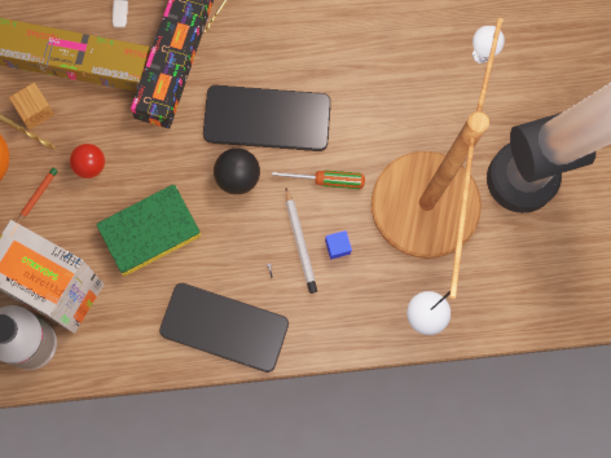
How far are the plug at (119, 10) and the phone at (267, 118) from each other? 24 cm
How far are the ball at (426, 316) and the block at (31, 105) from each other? 56 cm
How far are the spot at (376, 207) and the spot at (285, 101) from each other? 18 cm
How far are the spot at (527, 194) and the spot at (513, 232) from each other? 5 cm
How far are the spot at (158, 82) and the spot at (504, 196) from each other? 44 cm
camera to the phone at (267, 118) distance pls 126 cm
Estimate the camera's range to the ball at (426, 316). 99 cm
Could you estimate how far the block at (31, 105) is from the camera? 123 cm
